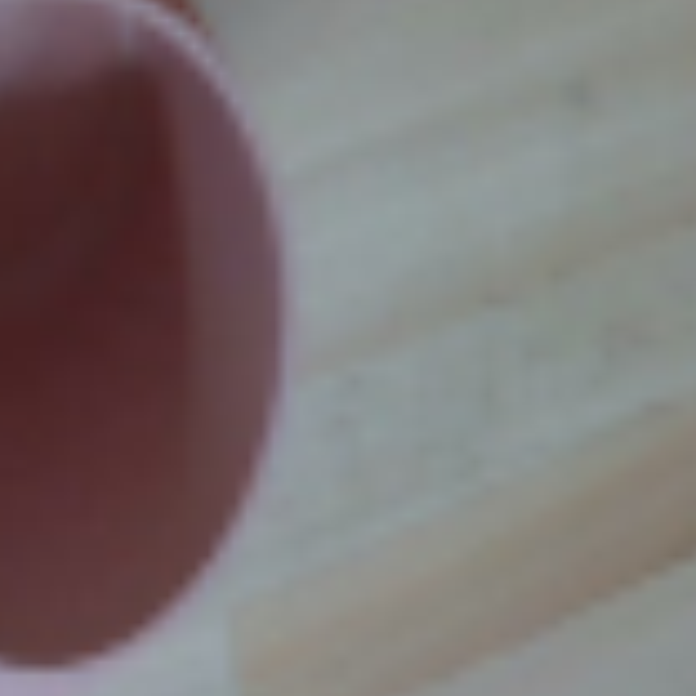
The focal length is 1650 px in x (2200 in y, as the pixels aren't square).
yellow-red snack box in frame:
N
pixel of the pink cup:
(6, 314)
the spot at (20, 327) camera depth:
14 inches
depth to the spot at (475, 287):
15 inches
